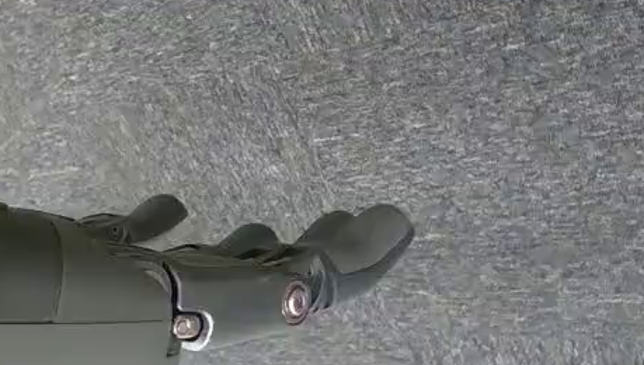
The point at (37, 146) has a depth from the camera of 110.8cm.
The point at (488, 149) has a depth from the camera of 75.4cm.
From the look of it, the point at (183, 128) is 92.6cm from the camera.
The point at (599, 246) has a depth from the camera of 78.3cm.
From the camera, the point at (141, 117) is more distant than the point at (418, 118) by 18.5cm.
The distance between the camera and the point at (274, 89) comes out to 81.5cm.
